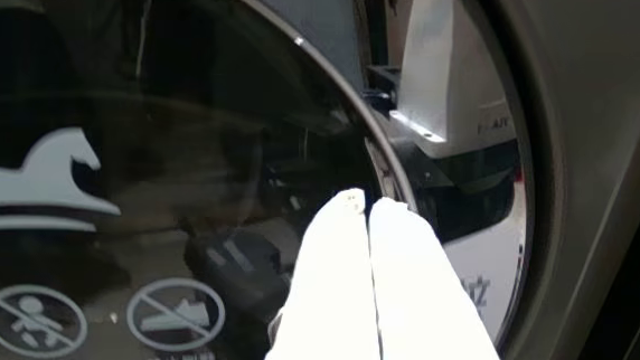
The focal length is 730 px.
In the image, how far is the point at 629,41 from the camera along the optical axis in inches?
12.41

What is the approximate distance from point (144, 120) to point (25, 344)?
16.6cm

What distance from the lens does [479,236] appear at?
0.371 meters

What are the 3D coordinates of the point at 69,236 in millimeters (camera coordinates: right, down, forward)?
(-125, 28, 356)

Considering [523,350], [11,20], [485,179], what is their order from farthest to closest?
1. [523,350]
2. [485,179]
3. [11,20]

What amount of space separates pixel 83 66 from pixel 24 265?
120 mm

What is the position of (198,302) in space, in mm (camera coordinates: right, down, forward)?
(-67, 66, 389)

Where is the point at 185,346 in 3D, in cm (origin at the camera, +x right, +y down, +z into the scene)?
(-7.9, 9.5, 40.9)

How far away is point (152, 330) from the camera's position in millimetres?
399

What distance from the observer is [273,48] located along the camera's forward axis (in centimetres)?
30.2

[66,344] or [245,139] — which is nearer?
[245,139]

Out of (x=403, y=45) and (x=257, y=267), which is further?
(x=257, y=267)

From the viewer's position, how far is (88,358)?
40.7 centimetres

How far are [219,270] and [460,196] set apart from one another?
127 millimetres

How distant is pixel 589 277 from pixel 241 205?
0.202 m

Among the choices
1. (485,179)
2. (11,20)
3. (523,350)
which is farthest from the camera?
(523,350)

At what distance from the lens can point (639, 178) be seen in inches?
14.90

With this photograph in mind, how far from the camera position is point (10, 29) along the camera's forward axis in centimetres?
29.3

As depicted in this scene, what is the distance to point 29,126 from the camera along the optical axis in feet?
1.048

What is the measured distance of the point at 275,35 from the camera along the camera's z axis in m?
0.298

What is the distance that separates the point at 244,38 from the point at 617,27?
5.93 inches

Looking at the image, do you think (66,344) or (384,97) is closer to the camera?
(384,97)

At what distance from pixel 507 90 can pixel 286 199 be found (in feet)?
0.364
